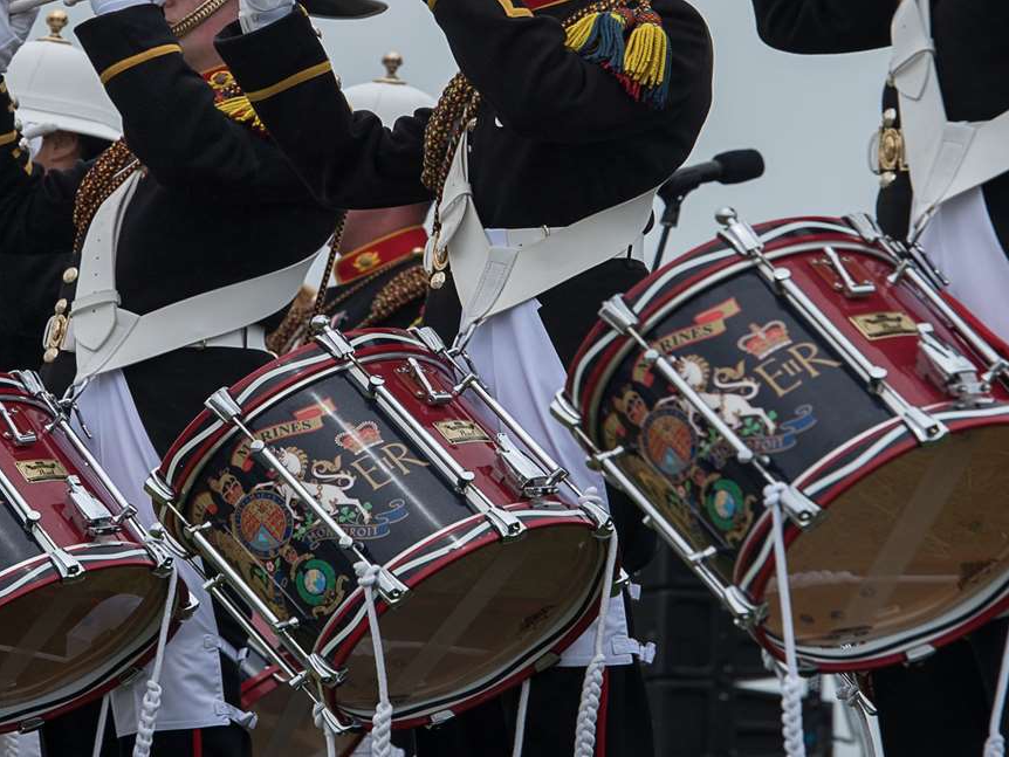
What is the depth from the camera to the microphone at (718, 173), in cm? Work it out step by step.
Edge pixels: (660, 187), (764, 159)
True span parallel to the image plane ≈ 23.4 cm
Span in the image = √((764 - 660)² + (187 - 159)²) = 108 px
Focal length ≈ 5760 px
Distance = focal length × true span / span in the image = 5760 × 23.4 / 108 = 1248.0 cm
